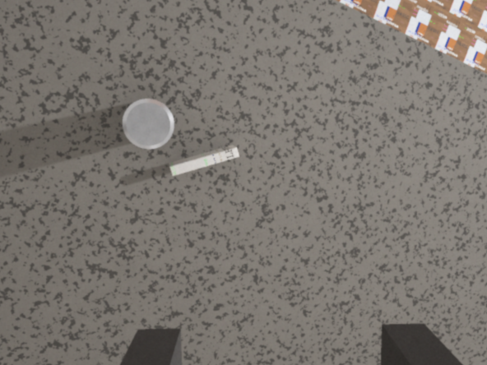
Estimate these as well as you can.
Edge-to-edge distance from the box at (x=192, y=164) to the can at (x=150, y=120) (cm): 4
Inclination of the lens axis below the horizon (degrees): 72
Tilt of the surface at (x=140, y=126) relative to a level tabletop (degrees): 0
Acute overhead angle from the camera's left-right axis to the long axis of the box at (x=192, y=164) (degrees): 14
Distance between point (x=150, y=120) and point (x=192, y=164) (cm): 13
